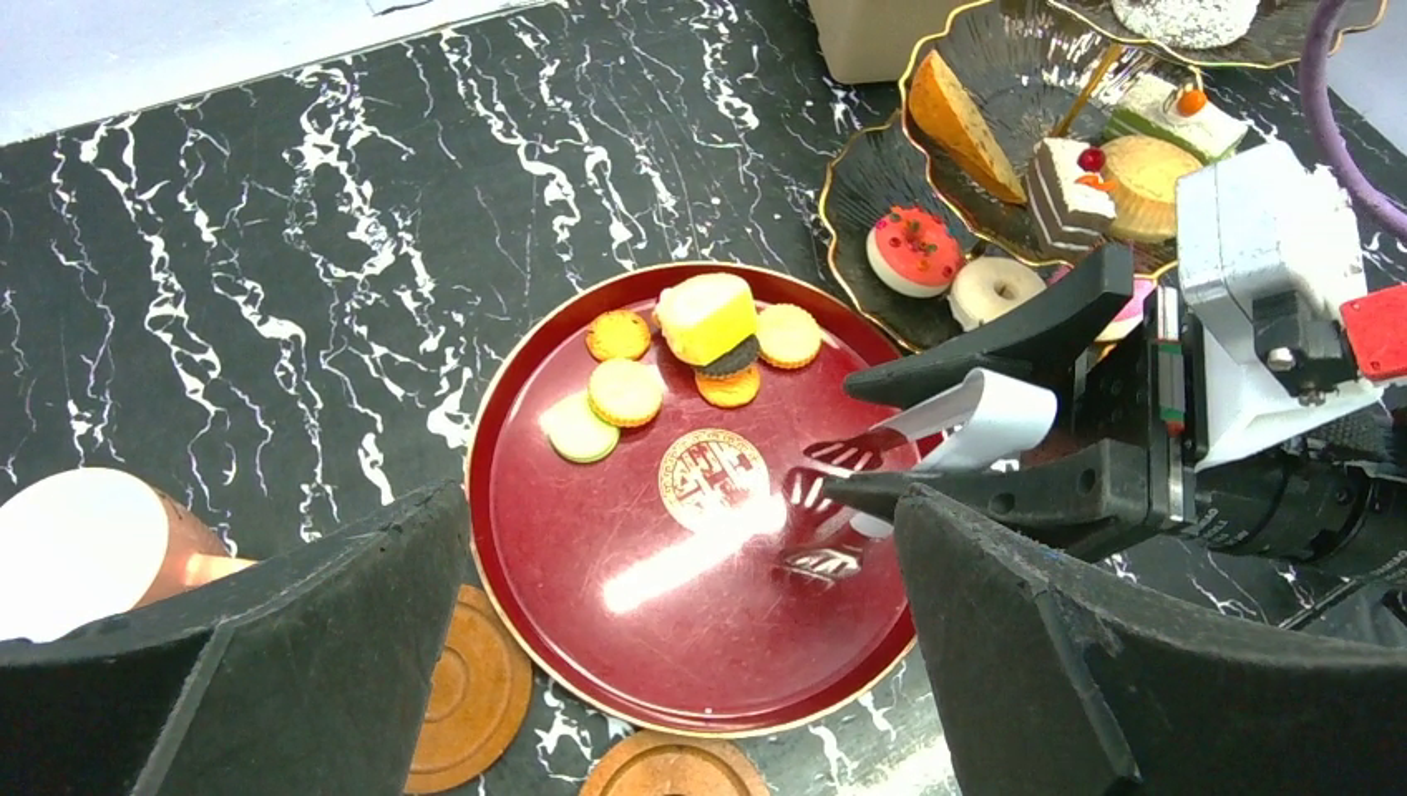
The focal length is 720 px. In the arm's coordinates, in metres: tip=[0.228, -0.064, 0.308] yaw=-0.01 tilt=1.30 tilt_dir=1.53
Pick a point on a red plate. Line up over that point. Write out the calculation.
Red plate: at (710, 645)
Going straight down, the gripper lands at: (632, 643)
Gap right in the image ≈ 0.045 m
Gap up in the image ≈ -0.001 m
Image right, in the arm's axes = (cos(yaw), sin(yaw)) = (cos(-0.01), sin(-0.01)) = (1.000, -0.010)
Image up, in the arm's axes = (-sin(yaw), cos(yaw)) = (0.010, 1.000)
Move = gap right × image right + gap up × image up = 0.045 × (1.000, -0.010) + (-0.001) × (0.010, 1.000) = (0.045, -0.001) m
New position = tip + move = (0.228, -0.064) + (0.045, -0.001) = (0.273, -0.065) m
Distance to move = √(0.045² + (-0.001)²) = 0.045 m
Lined up to begin with (within 0.02 m)? 0.045 ≥ 0.02, so no
